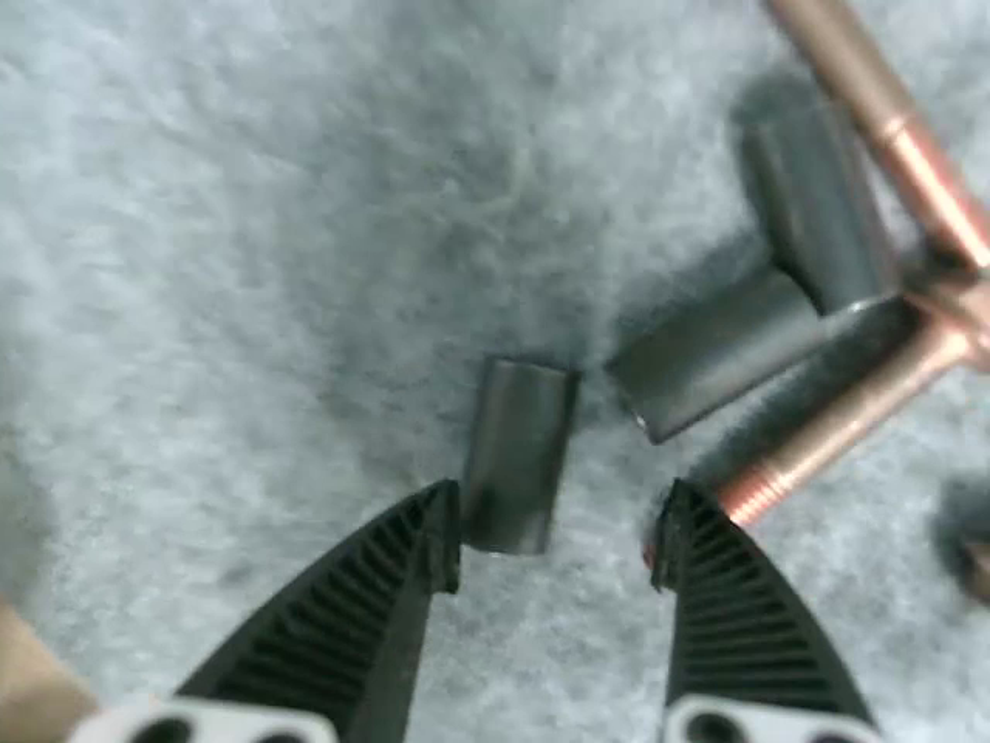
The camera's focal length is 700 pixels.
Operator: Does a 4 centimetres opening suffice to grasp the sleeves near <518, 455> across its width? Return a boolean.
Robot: true
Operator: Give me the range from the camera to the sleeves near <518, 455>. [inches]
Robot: 4.9 inches.
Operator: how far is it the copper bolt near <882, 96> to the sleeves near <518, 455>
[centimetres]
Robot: Straight line: 8.6 centimetres.
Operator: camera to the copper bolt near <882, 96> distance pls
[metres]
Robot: Looks like 0.116 metres.
